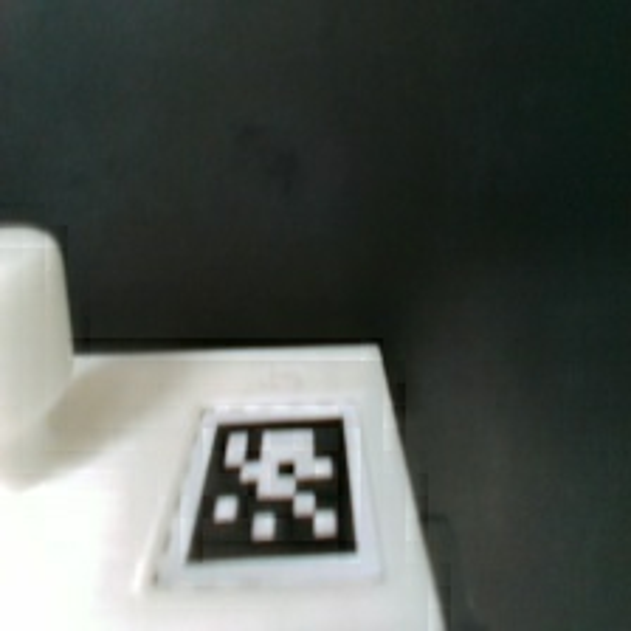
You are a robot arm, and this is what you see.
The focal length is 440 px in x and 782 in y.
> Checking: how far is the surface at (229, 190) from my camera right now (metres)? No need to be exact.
0.09 metres
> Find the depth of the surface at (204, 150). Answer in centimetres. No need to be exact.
9 centimetres
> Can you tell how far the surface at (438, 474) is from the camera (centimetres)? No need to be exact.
10 centimetres
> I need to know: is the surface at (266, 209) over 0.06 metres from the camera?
yep
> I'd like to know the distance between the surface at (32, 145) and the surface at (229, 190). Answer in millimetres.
40 millimetres
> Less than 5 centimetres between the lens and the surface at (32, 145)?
nope
